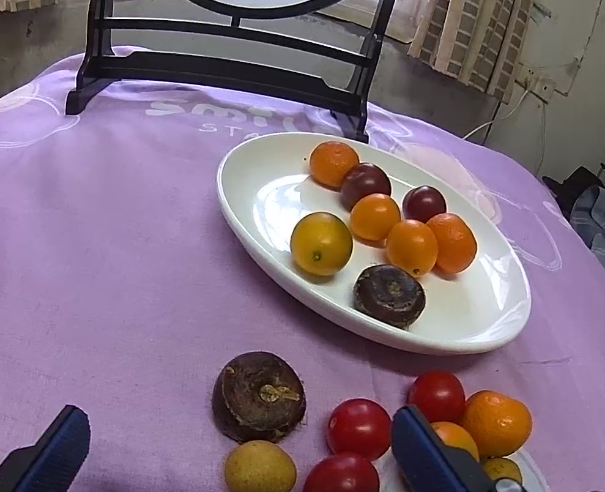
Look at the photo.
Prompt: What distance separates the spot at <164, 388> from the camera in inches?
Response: It's 6.0 inches away.

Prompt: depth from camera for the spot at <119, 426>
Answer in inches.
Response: Maybe 5.1 inches.

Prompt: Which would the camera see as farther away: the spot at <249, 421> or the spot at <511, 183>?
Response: The spot at <511, 183> lies farther out.

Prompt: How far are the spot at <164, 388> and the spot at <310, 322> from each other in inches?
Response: Just about 3.6 inches.

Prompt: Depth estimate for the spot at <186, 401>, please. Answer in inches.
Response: The depth is 5.9 inches.

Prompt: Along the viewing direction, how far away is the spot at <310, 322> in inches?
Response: The spot at <310, 322> sits about 8.3 inches away.

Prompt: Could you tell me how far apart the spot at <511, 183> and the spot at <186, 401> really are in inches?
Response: About 23.3 inches, straight-line.

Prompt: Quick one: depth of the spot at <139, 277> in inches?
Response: The camera is 7.7 inches from the spot at <139, 277>.

